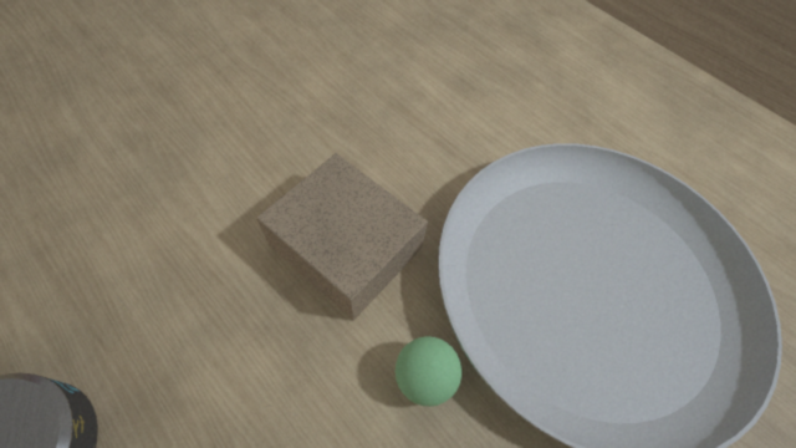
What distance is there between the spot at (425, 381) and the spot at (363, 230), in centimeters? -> 11
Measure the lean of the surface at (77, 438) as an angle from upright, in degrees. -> 0
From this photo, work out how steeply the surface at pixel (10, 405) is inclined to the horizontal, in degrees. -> 0
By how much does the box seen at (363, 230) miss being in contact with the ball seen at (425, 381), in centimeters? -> 4
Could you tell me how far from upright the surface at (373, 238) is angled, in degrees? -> 90
